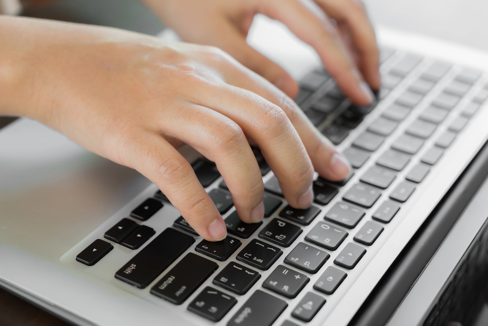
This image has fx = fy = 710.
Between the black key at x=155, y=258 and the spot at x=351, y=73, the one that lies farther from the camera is the spot at x=351, y=73.
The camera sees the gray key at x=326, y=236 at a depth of 0.307 meters.
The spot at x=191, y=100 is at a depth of 0.329 meters.
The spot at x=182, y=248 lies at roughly 0.302 meters from the camera.
